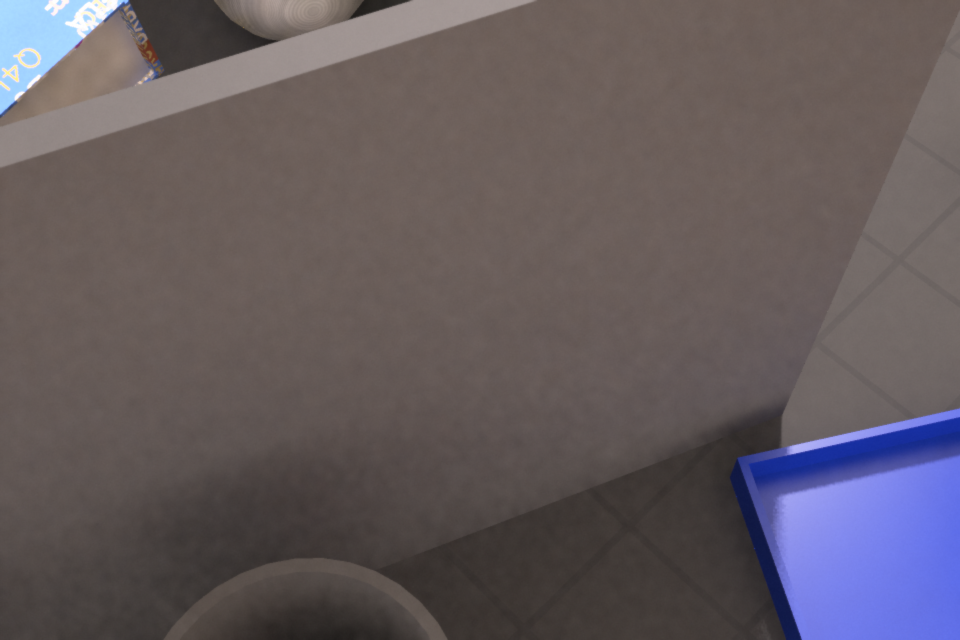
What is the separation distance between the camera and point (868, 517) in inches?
14.41

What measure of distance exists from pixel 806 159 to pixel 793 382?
126 millimetres

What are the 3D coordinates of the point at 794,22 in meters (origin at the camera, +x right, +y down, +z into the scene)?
(0.056, -0.053, 0.212)

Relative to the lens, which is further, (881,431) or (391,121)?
(881,431)

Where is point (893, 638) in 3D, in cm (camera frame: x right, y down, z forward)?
(12.1, 9.3, 34.8)

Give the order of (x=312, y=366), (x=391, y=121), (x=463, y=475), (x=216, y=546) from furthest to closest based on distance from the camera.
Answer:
1. (x=463, y=475)
2. (x=216, y=546)
3. (x=312, y=366)
4. (x=391, y=121)

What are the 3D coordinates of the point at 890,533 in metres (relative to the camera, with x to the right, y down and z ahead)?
(0.125, 0.065, 0.363)

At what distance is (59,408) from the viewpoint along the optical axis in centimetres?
22.7

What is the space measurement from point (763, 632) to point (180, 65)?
0.987ft

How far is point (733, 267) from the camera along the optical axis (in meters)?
0.285

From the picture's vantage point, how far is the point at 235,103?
6.98 inches

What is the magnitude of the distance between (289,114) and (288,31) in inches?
10.69

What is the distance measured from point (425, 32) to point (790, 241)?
0.443ft

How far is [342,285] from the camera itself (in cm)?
22.8

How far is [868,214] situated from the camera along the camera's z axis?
0.945ft

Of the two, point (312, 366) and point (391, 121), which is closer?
point (391, 121)

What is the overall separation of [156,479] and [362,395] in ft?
0.162

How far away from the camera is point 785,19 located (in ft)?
0.691

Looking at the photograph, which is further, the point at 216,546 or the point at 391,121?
the point at 216,546

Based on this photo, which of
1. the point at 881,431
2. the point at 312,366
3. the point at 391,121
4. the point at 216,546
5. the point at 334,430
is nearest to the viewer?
the point at 391,121

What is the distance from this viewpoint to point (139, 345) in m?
0.220

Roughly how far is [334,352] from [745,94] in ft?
0.319

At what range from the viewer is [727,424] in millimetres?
375
